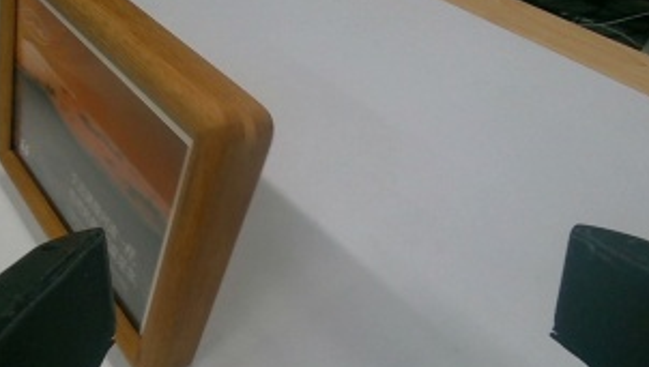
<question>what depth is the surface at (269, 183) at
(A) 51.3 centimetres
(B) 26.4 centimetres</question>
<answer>(B)</answer>
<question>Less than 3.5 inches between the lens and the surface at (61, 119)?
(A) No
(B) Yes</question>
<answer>(A)</answer>
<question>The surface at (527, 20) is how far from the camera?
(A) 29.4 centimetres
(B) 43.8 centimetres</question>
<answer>(B)</answer>
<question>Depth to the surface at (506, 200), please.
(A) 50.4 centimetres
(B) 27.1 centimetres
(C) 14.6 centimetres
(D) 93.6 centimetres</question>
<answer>(B)</answer>
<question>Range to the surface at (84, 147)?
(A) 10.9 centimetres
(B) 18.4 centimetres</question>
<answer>(B)</answer>
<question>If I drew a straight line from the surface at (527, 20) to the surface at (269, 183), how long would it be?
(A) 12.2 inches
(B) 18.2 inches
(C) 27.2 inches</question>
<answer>(A)</answer>
